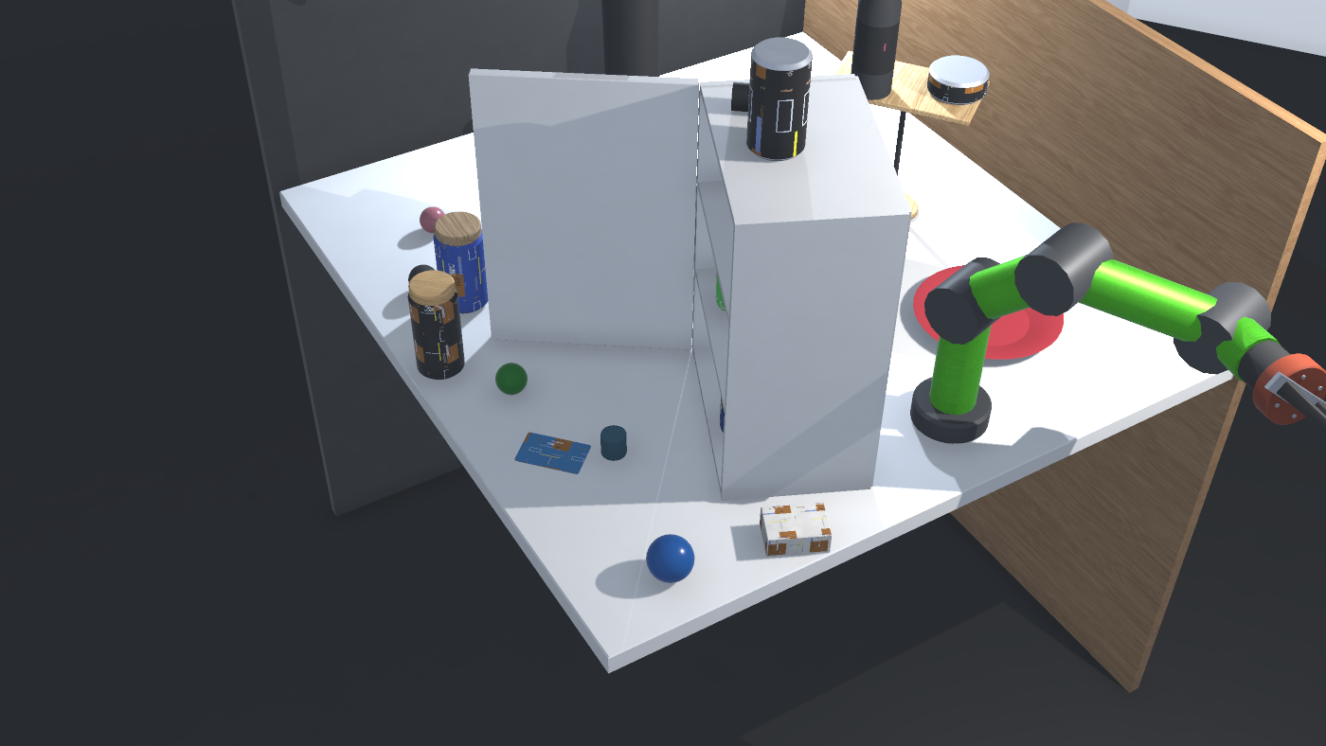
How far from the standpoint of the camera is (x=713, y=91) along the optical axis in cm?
181.7

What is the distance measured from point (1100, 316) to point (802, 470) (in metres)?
0.57

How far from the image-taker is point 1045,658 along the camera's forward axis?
2638 millimetres

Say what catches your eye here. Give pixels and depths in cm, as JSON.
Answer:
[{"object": "cap", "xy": [613, 442], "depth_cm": 193.1}, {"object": "card", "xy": [552, 452], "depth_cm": 196.0}]

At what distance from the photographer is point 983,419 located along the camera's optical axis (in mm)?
1967

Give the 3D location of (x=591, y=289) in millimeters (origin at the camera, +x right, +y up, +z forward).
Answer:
(-95, 112, 2049)

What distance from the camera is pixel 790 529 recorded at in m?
1.82

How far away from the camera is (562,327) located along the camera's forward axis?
2.10m

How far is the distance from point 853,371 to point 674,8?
1.02 meters

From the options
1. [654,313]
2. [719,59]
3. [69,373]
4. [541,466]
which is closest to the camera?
[541,466]

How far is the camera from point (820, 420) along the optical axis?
5.997ft

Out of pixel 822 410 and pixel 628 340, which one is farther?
pixel 628 340

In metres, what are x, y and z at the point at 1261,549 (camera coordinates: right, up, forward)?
(1.101, -0.325, 2.828)

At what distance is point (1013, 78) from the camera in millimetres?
2304

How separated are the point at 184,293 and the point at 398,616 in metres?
1.07

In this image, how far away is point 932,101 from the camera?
218.3 centimetres

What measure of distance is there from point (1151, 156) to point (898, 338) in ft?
1.40

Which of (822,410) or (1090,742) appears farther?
(1090,742)
